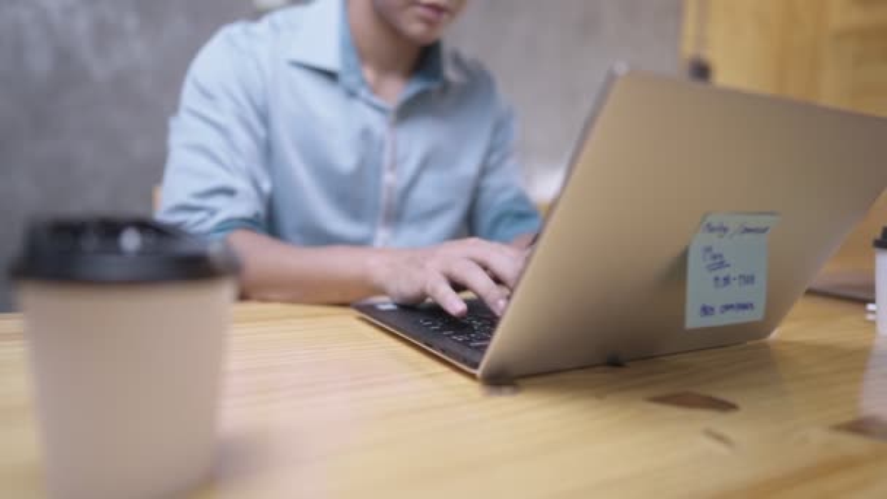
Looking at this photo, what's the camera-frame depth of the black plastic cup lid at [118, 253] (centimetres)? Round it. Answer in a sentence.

Seen from the camera, the black plastic cup lid at [118, 253] lies at a depth of 38 centimetres.

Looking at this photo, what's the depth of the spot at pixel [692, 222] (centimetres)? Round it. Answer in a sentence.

Seen from the camera, the spot at pixel [692, 222] lies at a depth of 54 centimetres.

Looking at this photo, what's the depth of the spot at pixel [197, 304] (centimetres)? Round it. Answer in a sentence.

Seen from the camera, the spot at pixel [197, 304] lies at a depth of 38 centimetres.

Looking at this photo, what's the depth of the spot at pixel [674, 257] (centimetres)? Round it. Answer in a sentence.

Seen from the camera, the spot at pixel [674, 257] lies at a depth of 55 centimetres.

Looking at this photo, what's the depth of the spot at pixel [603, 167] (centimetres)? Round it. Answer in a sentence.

Seen from the camera, the spot at pixel [603, 167] lies at a depth of 47 centimetres.

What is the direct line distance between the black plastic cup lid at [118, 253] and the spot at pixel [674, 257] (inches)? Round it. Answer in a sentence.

Between the black plastic cup lid at [118, 253] and the spot at pixel [674, 257], the distance is 13 inches.

